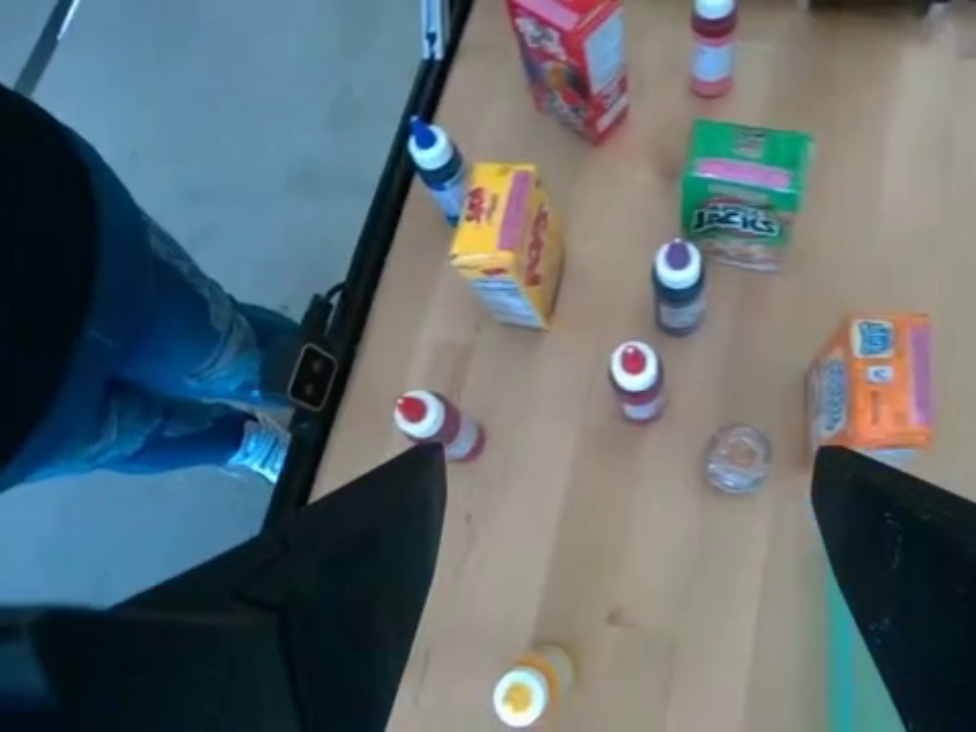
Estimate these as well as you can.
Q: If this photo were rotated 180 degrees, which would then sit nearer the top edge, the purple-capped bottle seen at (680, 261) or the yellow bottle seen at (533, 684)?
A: The yellow bottle.
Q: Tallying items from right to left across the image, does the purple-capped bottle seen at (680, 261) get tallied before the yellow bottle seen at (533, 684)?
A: Yes.
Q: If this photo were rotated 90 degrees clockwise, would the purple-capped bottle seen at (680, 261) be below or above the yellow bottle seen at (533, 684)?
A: Below.
